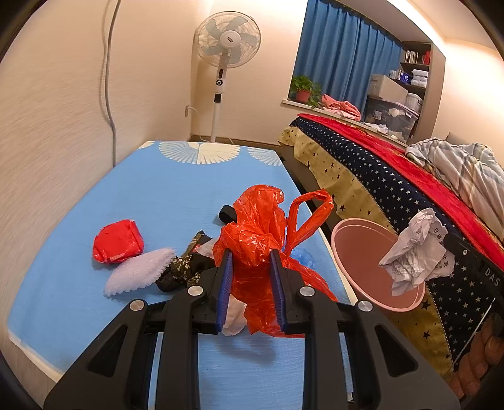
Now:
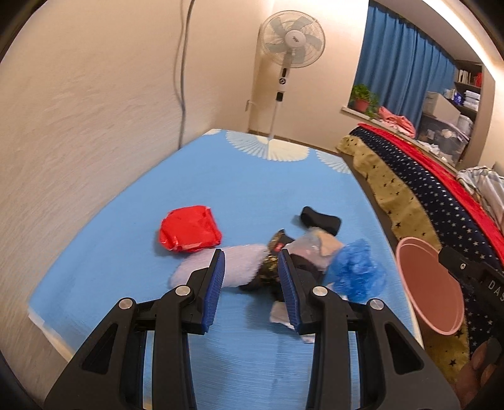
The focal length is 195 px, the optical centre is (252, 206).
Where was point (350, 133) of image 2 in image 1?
[290, 124]
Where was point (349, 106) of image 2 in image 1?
[289, 98]
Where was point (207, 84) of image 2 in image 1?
[136, 99]
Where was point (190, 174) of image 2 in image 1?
[122, 190]
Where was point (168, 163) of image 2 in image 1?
[103, 182]
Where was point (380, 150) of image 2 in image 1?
[318, 137]
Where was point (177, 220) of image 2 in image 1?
[106, 235]
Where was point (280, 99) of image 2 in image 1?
[218, 101]
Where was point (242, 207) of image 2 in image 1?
[166, 215]
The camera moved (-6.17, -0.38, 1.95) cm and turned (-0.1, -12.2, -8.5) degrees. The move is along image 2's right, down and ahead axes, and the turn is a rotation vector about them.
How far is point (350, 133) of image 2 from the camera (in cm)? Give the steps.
Match in image 1: (290, 124)
Lens distortion: too large to triangulate
Estimated depth ≈ 108.4 cm
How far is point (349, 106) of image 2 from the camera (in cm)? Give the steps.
Match in image 1: (289, 98)
Lens distortion: too large to triangulate
Estimated depth ≈ 144.4 cm
